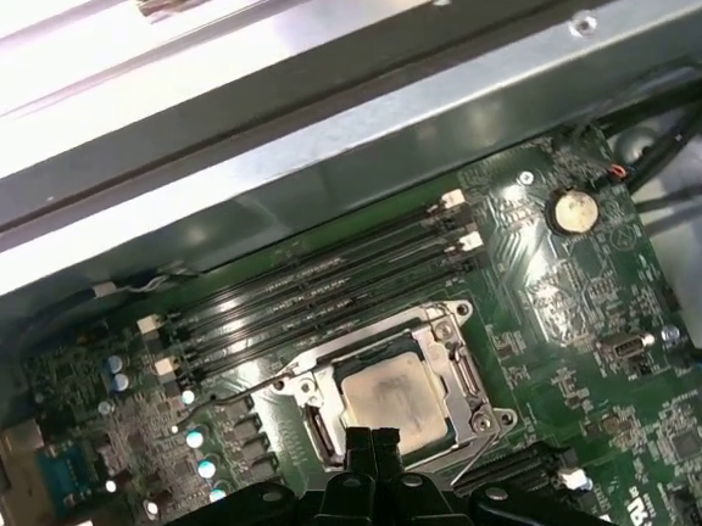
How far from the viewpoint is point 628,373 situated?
0.23 m

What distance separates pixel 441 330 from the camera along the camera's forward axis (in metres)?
0.23

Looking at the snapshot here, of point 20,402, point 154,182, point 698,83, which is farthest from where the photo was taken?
point 698,83

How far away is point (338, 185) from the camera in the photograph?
16.7cm

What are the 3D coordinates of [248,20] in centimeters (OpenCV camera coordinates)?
(-5.6, -13.3, 26.2)

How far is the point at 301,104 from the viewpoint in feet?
0.27

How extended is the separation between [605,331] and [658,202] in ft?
0.25

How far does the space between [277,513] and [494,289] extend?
0.520ft

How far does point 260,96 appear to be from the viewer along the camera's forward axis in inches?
3.24

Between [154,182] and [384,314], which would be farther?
[384,314]

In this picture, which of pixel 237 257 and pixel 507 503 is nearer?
pixel 507 503

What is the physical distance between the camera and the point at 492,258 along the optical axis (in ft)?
0.76

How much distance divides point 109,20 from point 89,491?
0.803ft

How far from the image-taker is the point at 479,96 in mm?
84

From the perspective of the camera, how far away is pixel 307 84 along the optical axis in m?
0.08

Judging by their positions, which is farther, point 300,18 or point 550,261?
point 300,18

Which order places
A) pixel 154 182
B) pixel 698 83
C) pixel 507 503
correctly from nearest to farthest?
1. pixel 154 182
2. pixel 507 503
3. pixel 698 83

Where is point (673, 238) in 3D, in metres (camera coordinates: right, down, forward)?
(0.164, -0.013, 0.247)

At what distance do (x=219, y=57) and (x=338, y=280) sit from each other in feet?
0.46

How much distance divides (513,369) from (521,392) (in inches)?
0.45

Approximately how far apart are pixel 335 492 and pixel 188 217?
0.223ft

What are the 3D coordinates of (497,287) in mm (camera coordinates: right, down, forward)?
(70, 12, 231)

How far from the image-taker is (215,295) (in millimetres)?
230
